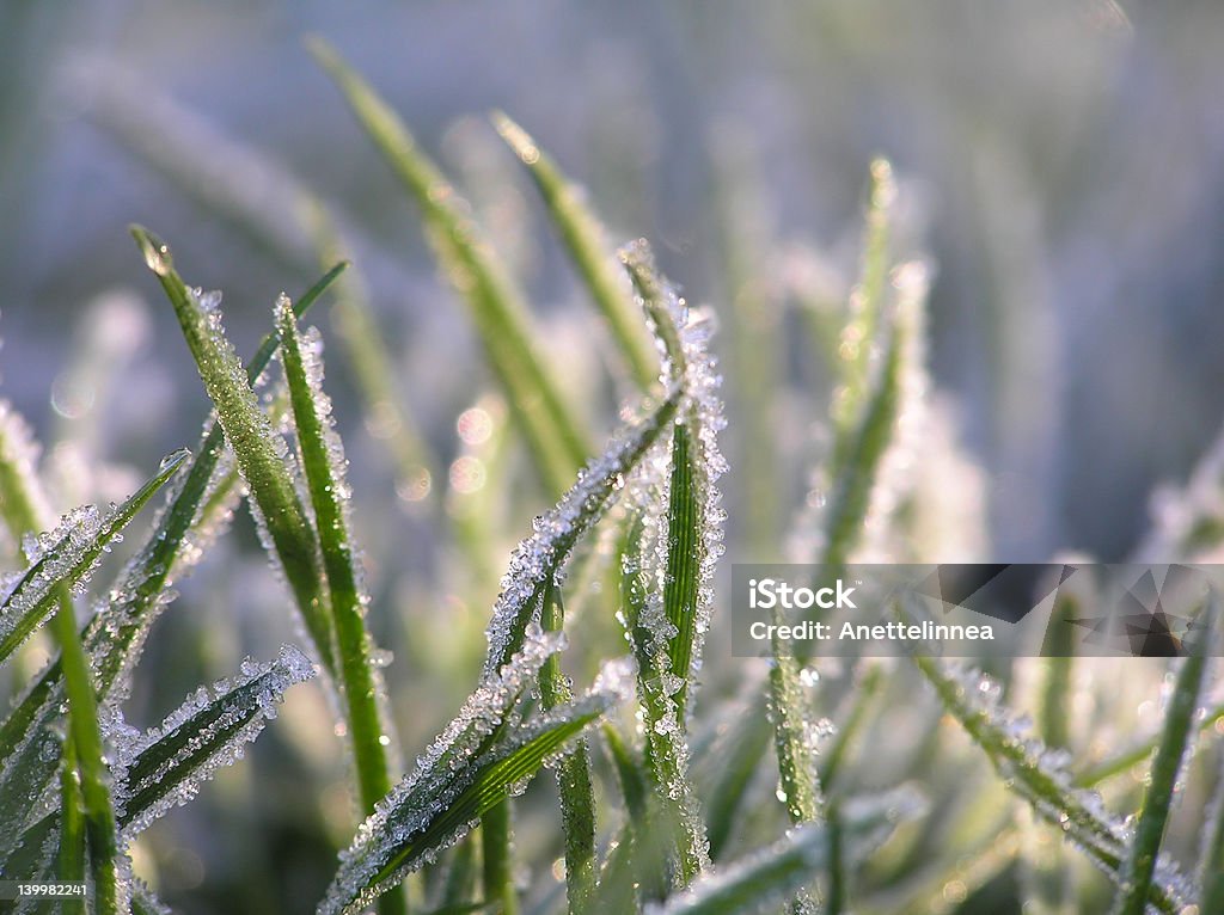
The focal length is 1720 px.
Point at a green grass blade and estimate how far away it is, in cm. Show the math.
Position in the image: (338, 560)
Edge pixels: (283, 296), (371, 810)
Apparent size = √((371 − 283)² + (810 − 296)²) = 521 px
True size ≈ 4.0 cm
Distance = focal length × true size / apparent size = 1720 × 4.0 / 521 = 13.2 cm
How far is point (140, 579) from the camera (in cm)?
13.2
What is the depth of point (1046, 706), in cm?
16.4
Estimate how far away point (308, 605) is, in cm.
13.8
